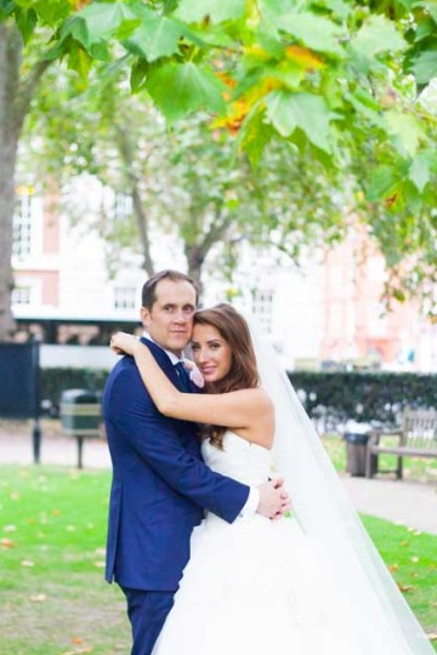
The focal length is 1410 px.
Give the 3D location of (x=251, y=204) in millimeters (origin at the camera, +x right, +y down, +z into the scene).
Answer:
(712, -2626, 30160)

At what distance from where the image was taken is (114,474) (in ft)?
19.3

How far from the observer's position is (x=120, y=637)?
10206 millimetres

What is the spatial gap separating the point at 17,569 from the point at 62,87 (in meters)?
22.4

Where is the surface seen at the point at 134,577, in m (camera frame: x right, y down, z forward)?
(-0.34, 1.02, 5.77)

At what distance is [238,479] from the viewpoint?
6008mm

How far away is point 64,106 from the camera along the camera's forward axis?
33.9 meters

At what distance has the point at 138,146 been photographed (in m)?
37.3

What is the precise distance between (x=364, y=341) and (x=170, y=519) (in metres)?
73.0

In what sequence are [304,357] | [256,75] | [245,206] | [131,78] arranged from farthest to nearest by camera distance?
[304,357] → [245,206] → [131,78] → [256,75]

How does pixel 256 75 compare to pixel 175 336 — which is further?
pixel 175 336

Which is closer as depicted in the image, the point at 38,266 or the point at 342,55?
the point at 342,55

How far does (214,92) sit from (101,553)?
1029 cm

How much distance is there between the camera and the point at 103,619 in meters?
10.8

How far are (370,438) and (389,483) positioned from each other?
882 millimetres

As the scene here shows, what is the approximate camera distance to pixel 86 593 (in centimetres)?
1189

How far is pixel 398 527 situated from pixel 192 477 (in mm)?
9630

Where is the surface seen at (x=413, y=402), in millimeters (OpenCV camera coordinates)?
(4123, 1580, 29871)

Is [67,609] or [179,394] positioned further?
[67,609]

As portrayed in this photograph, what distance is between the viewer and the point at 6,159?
93.8ft

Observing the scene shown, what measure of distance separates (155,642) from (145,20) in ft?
9.04

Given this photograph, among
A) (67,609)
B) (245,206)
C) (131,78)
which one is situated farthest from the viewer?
(245,206)

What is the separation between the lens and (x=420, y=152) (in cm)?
422
